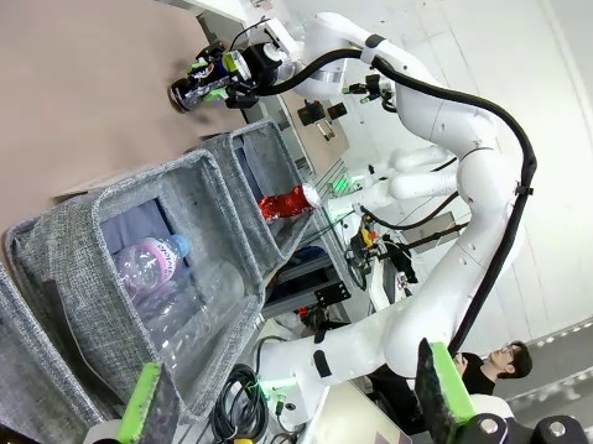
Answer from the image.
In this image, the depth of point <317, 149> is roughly 82.2 inches.
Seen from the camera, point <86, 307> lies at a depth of 12.5 inches.
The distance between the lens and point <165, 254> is 18.4 inches.
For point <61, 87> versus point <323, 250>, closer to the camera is point <61, 87>.
